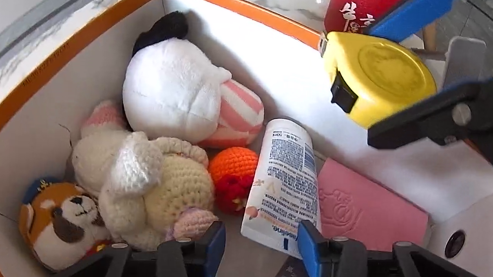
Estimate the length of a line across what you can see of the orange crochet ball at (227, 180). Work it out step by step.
True size ≈ 4.3 cm
Endpoints: (220, 209), (237, 146)
Size in the image = √((237 - 220)² + (209 - 146)²) = 65 px
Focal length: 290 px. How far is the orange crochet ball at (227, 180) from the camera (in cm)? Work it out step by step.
Distance from the camera = focal length · true size / size in the image = 290 · 4.3 / 65 = 19.2 cm
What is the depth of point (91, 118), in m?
0.181
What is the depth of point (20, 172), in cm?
14.8
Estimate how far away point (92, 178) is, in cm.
16.0
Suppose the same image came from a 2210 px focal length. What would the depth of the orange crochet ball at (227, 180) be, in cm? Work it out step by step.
Distance from the camera = focal length · true size / size in the image = 2210 · 4.3 / 65 = 146.2 cm
